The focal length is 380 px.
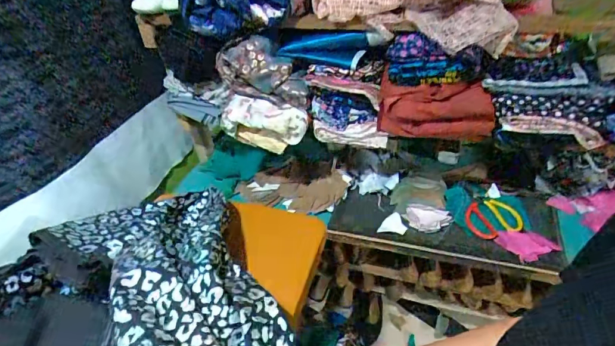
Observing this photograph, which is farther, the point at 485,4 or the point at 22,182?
the point at 22,182

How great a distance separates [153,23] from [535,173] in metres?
1.059

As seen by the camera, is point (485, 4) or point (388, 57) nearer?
point (485, 4)

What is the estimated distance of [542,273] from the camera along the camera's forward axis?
0.861m

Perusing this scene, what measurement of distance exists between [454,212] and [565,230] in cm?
26.5

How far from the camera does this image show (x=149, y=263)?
2.045 feet

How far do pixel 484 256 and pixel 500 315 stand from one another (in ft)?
1.396

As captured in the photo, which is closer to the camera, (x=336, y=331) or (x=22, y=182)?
(x=22, y=182)

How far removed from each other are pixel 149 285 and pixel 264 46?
55.4 centimetres

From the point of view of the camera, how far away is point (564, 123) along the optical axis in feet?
2.450

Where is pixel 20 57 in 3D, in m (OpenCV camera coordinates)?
(-0.611, -0.246, 0.816)

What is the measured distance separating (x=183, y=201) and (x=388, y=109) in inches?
20.77

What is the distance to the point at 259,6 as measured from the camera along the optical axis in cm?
81.2

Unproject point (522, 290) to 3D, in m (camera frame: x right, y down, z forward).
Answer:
(0.548, 0.300, 0.977)

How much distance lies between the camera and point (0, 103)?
764 mm

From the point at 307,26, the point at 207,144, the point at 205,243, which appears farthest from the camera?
the point at 207,144

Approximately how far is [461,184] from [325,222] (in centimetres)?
37.4

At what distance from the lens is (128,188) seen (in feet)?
4.273

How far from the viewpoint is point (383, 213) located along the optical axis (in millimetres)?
1010

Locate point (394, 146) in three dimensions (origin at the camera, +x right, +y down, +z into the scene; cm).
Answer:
(26.4, -8.0, 116.0)

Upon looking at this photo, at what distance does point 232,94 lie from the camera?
925mm

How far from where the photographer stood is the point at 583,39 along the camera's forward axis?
27.83 inches

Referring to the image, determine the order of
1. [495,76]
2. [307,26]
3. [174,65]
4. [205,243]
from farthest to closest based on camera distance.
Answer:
[174,65] → [307,26] → [495,76] → [205,243]
